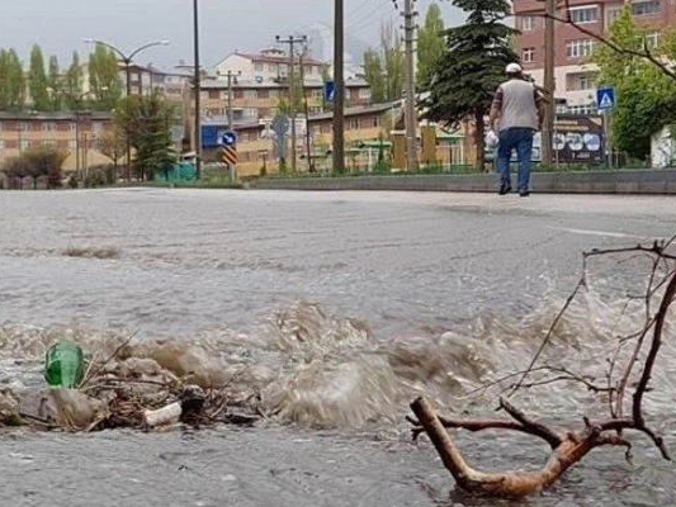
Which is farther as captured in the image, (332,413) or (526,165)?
(526,165)

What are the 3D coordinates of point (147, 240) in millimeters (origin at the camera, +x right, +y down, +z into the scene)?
(-1147, -80, 7507)

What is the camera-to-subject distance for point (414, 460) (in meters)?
2.21

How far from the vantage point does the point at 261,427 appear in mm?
2528

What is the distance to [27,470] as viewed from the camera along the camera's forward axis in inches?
83.7

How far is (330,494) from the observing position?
2.01m

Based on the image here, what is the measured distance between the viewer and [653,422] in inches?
98.0

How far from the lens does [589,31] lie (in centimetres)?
274

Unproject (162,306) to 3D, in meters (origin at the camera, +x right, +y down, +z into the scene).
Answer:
(-0.58, 0.17, 4.10)

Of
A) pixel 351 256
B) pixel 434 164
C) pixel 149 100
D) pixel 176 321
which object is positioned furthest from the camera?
pixel 149 100

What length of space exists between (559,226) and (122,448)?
20.0ft

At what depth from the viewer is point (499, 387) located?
2899 mm

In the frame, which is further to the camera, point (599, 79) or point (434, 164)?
point (599, 79)

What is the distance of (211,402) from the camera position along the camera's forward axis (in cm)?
270

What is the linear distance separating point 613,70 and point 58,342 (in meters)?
49.6

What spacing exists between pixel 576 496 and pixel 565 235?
5.34 m

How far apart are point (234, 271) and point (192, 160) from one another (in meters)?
66.4

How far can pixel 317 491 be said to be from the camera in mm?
2029

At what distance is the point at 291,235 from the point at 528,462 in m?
5.65

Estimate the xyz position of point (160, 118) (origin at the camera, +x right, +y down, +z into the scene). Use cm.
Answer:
(-1016, -773, 7126)

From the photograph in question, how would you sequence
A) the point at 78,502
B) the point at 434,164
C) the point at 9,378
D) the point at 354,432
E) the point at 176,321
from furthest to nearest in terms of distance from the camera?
1. the point at 434,164
2. the point at 176,321
3. the point at 9,378
4. the point at 354,432
5. the point at 78,502

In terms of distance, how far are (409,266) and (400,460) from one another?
3205mm

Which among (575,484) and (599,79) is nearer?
(575,484)
